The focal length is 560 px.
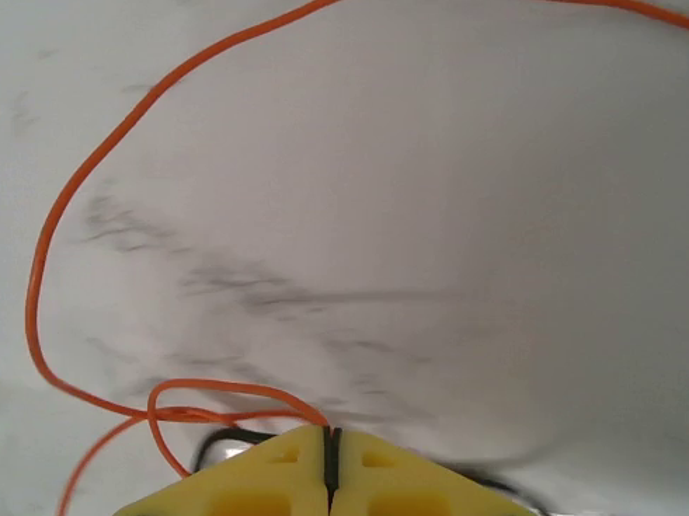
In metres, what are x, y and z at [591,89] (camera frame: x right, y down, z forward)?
(0.048, -0.033, 0.107)

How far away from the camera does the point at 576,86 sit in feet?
0.354

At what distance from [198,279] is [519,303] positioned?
7.7 cm

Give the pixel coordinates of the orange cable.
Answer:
(229, 38)

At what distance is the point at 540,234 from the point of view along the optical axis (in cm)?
11.2

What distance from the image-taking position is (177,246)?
14.0 centimetres

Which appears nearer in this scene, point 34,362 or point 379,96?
point 379,96

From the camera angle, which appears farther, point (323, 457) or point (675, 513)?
point (675, 513)

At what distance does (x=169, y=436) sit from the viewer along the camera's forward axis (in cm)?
14.6

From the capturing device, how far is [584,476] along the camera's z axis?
0.113m

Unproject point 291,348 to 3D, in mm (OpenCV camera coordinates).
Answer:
(-13, 22, 132)

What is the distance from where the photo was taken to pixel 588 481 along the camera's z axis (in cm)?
11.3

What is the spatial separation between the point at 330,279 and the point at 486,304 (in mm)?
35

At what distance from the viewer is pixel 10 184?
15.8 cm

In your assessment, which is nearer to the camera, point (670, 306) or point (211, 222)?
point (670, 306)

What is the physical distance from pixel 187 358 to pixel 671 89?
0.122 meters

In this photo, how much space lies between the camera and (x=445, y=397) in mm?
121

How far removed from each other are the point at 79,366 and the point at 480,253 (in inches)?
4.50
